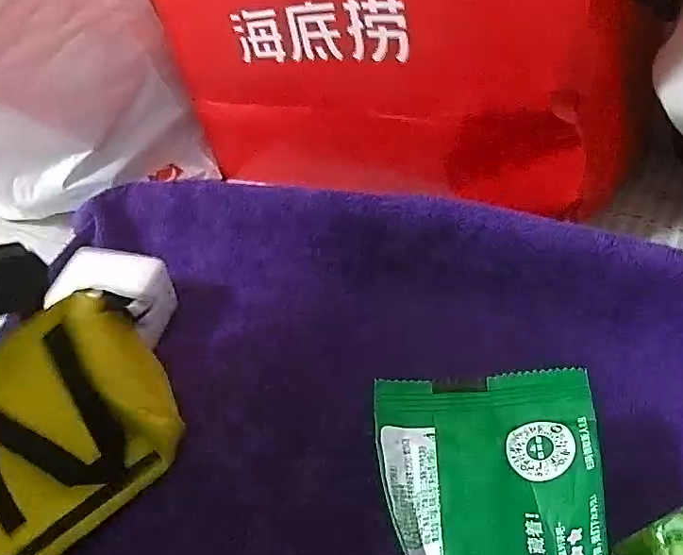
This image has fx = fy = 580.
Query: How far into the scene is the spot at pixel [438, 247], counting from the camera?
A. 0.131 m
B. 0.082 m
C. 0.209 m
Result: C.
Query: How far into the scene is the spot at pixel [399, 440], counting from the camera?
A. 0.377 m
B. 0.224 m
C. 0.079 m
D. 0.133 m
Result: D.
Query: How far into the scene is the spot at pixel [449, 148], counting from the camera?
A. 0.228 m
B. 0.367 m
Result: A.
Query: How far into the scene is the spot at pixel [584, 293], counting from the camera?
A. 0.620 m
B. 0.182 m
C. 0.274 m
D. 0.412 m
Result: B.
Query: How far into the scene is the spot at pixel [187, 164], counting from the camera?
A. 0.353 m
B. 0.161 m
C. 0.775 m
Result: A.
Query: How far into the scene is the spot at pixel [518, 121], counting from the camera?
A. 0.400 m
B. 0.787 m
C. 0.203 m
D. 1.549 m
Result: C.
